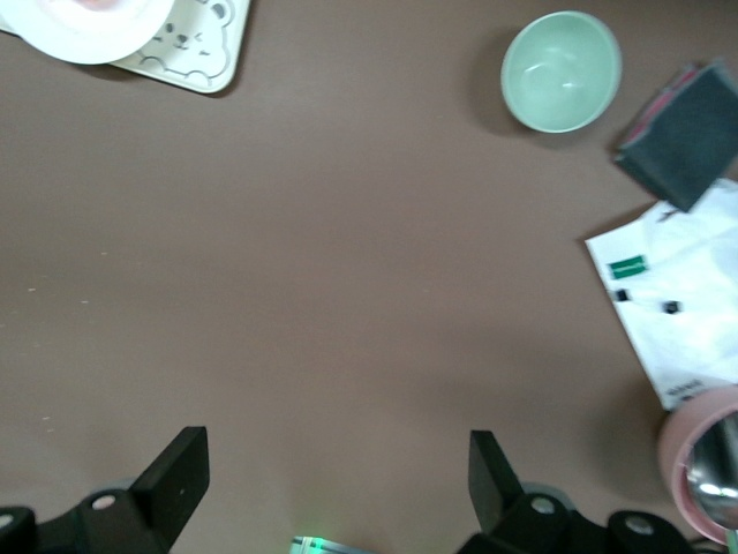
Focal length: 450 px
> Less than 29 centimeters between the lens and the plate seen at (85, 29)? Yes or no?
No
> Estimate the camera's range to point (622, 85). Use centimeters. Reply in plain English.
The distance from the camera to point (622, 85) is 51.7 centimeters.
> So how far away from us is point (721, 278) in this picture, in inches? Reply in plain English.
From where the picture was taken, point (721, 278) is about 21.8 inches away.
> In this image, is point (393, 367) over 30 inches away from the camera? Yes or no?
No
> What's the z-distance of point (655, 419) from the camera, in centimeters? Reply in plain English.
Seen from the camera, point (655, 419) lies at a depth of 60.1 centimeters.
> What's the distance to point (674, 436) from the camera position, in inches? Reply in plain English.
From the viewpoint of this photo, point (674, 436) is 21.3 inches away.
